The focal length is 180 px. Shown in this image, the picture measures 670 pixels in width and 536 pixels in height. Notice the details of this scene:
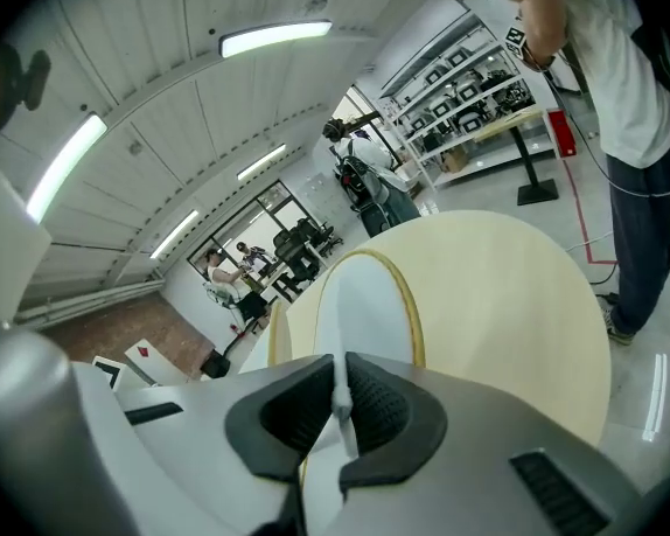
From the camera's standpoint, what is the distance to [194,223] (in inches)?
144.62

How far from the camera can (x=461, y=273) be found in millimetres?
299

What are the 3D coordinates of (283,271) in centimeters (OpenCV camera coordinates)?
(-80.5, 5.4, 268.0)

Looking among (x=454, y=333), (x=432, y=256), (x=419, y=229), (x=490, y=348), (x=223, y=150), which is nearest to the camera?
(x=490, y=348)

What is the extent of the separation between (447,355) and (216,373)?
14.555 feet

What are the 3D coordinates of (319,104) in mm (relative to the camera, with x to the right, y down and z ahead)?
(-381, -3717, 3161)

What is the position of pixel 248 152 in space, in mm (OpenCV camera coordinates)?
(-1631, -2151, 2770)

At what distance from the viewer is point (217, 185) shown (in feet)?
10.508

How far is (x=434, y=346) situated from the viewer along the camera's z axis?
241 millimetres

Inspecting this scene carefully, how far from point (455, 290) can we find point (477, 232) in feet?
0.567

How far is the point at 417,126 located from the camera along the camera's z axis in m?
2.246

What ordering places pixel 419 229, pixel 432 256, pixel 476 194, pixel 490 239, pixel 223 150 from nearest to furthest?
pixel 490 239, pixel 432 256, pixel 419 229, pixel 476 194, pixel 223 150

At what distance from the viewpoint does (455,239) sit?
38.4 cm

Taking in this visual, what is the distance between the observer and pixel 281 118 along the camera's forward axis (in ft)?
9.222

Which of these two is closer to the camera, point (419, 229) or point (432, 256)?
point (432, 256)

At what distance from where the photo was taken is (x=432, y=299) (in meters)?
0.314

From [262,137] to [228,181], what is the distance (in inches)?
51.59

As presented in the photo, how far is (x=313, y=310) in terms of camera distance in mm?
693

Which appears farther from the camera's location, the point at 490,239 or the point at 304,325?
the point at 304,325

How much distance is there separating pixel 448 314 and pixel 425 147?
3324 mm

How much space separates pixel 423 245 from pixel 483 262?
0.207 metres

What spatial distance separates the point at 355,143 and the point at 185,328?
17.338ft
